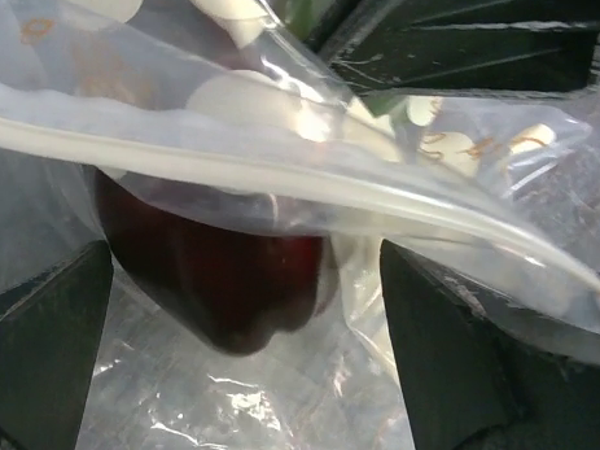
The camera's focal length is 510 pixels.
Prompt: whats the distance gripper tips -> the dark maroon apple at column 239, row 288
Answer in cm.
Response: 1.3

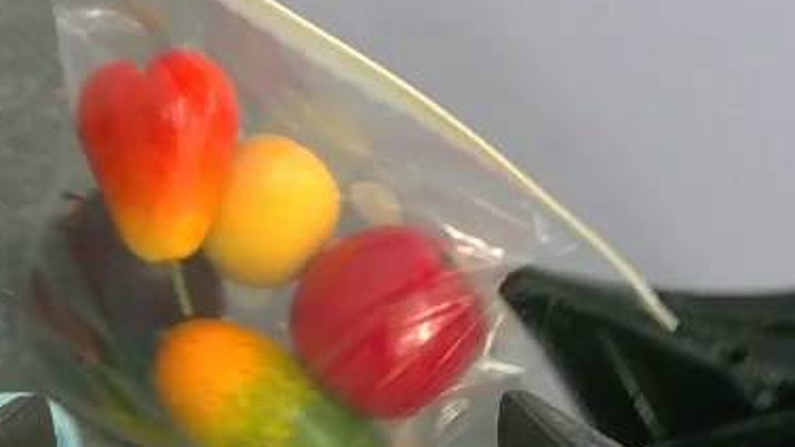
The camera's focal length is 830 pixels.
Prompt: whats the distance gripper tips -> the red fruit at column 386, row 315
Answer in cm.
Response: 17.5

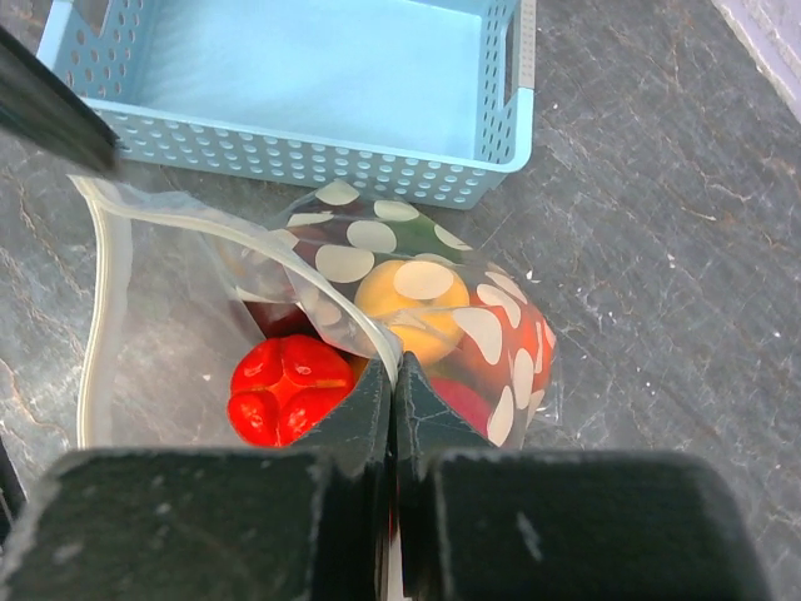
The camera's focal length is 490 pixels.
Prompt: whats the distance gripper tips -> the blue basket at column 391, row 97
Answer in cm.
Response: 30.9

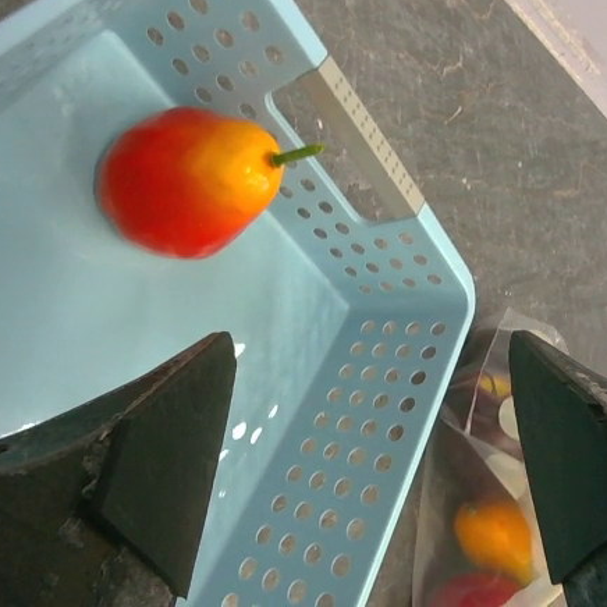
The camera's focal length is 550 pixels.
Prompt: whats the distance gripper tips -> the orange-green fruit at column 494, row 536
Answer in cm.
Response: 28.2

